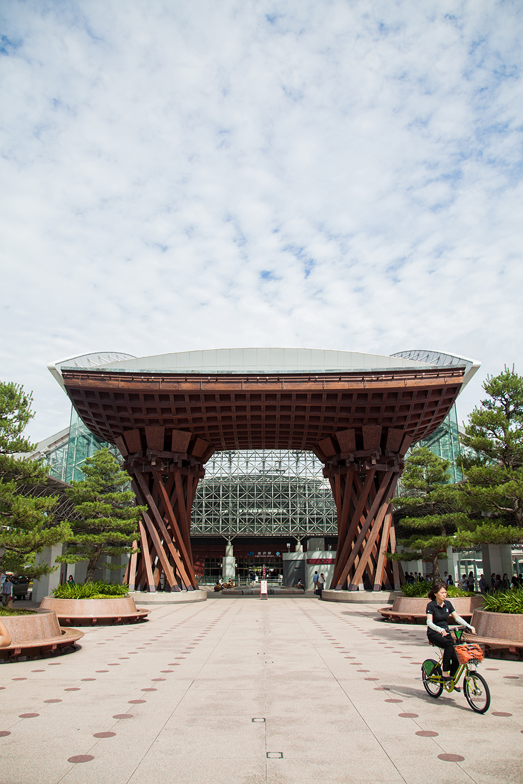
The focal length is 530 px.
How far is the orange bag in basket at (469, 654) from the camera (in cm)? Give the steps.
Endpoints: (455, 653), (483, 653)
Real size ≈ 31.7 cm
Size in the image = 483 − 455 = 28 px
Distance = focal length × real size ÷ size in the image = 530 × 31.7 ÷ 28 = 600.0 cm
